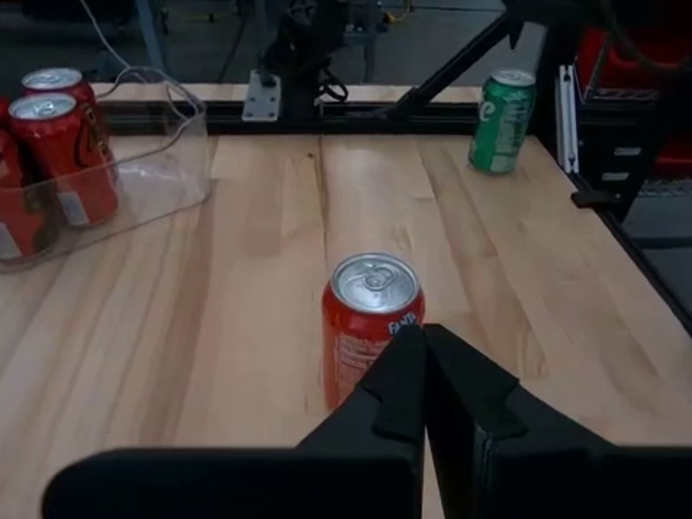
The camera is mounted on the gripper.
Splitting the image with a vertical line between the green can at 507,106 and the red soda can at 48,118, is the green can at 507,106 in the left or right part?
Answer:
right
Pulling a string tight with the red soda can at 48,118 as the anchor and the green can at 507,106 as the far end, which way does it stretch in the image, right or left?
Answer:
right
